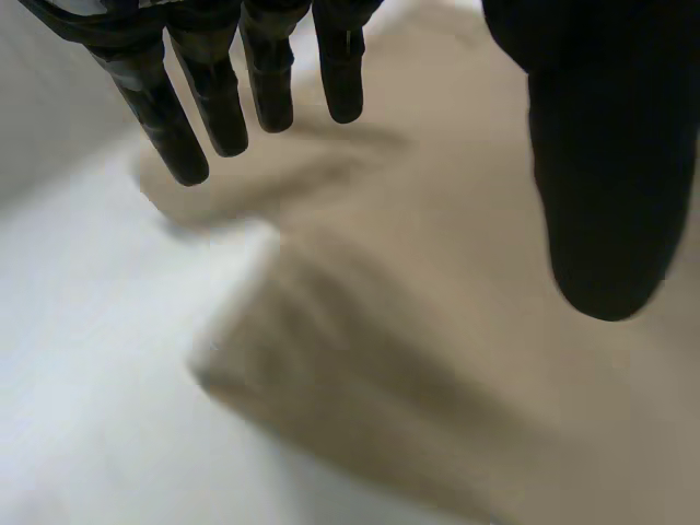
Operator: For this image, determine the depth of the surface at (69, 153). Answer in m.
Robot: 0.666
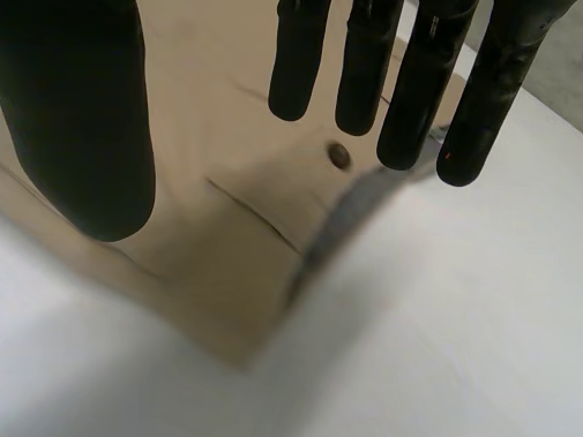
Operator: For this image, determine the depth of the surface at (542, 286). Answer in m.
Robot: 0.296
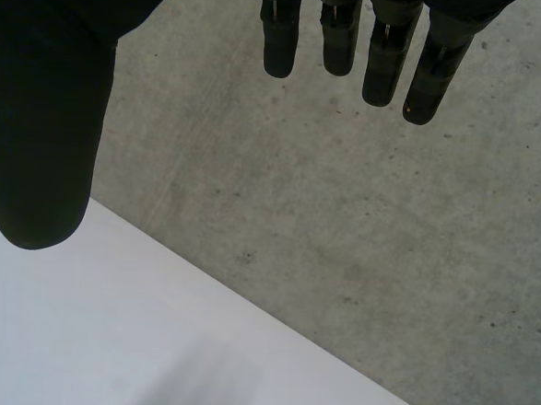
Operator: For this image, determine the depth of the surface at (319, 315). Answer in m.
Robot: 0.691
